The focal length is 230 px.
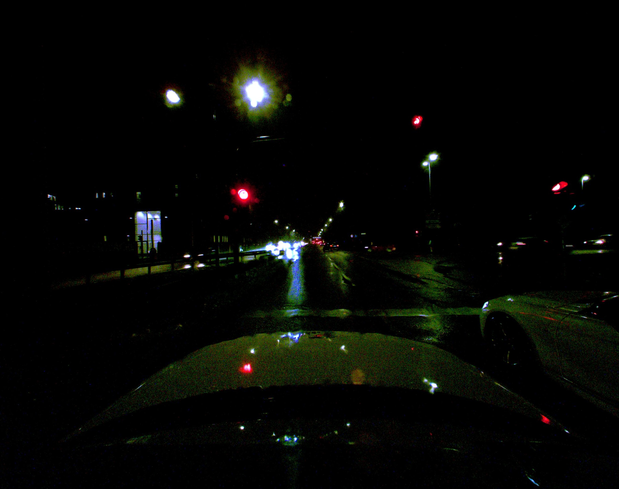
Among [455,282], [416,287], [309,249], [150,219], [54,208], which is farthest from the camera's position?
[309,249]

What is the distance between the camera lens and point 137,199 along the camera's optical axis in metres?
43.2

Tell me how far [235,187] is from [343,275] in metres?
5.98

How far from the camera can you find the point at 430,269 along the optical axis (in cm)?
1229

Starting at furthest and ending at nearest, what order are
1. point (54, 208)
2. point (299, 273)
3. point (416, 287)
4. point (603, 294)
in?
point (299, 273) > point (416, 287) > point (54, 208) > point (603, 294)

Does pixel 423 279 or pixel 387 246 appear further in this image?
pixel 387 246

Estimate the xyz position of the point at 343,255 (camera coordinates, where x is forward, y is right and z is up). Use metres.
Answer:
(25.31, 3.76, -1.18)

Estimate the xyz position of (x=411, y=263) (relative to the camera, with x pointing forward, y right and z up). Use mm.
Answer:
(15691, 6899, -1254)

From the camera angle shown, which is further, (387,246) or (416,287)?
(387,246)

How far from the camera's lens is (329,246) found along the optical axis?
39.8m

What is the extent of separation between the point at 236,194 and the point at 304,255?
3379cm

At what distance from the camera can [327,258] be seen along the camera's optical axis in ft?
69.1

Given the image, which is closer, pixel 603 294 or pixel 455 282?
pixel 603 294

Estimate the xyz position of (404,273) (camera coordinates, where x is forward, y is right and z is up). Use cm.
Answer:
(1078, 442, -134)

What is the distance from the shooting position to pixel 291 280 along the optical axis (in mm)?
9624

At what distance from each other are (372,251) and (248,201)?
2617cm

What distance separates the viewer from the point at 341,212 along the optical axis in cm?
6766

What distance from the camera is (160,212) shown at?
1691 inches

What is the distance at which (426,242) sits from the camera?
46.3m

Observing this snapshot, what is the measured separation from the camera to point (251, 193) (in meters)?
8.95

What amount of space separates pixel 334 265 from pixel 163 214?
40339 millimetres

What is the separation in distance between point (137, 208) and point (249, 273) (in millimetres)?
44355

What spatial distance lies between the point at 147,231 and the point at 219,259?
20.9 metres
